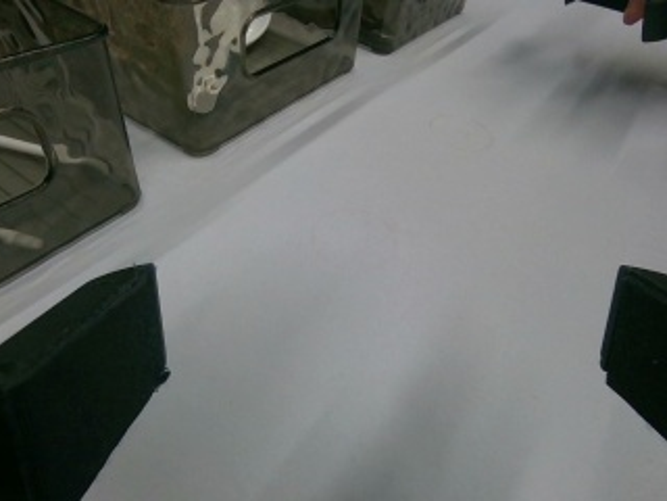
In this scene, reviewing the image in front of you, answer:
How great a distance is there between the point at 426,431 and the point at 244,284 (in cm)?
8.8

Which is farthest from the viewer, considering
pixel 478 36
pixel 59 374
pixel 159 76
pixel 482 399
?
pixel 478 36

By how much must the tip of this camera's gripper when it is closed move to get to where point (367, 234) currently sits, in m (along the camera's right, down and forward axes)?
(0.004, -0.015, 0.099)

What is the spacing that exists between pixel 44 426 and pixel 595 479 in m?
0.161

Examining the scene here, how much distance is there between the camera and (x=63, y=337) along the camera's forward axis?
6.3 centimetres

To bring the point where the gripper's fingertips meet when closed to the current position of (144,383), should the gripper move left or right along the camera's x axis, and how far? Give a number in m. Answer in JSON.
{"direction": "left", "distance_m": 0.046}

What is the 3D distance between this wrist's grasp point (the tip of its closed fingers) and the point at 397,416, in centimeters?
6.5

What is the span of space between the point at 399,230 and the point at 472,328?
5.8 centimetres

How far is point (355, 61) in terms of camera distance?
32.7 centimetres

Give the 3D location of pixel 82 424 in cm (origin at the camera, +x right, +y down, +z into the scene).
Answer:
(-3.6, 2.5, 6.6)

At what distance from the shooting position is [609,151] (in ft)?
0.938

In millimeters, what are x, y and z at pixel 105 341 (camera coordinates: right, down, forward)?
(-35, 14, 71)

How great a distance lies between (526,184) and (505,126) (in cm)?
5.9

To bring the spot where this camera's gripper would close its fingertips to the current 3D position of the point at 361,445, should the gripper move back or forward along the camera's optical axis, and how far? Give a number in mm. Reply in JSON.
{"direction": "forward", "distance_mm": 33}

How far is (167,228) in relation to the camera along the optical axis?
0.658 feet

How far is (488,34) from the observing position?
15.37 inches

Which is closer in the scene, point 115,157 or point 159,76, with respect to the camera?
point 115,157

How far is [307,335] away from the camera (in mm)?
173

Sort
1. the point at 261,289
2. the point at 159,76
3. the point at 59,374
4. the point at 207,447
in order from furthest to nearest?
1. the point at 159,76
2. the point at 261,289
3. the point at 207,447
4. the point at 59,374

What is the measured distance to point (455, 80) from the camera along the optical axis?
0.325 metres

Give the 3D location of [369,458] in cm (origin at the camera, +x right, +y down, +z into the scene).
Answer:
(1.2, 6.7, 14.4)

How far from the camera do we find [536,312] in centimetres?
19.2

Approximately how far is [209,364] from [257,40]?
25.4 centimetres

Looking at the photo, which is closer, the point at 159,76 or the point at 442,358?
the point at 442,358

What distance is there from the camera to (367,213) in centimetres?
22.1

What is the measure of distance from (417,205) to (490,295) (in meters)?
0.060

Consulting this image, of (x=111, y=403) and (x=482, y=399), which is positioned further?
(x=482, y=399)
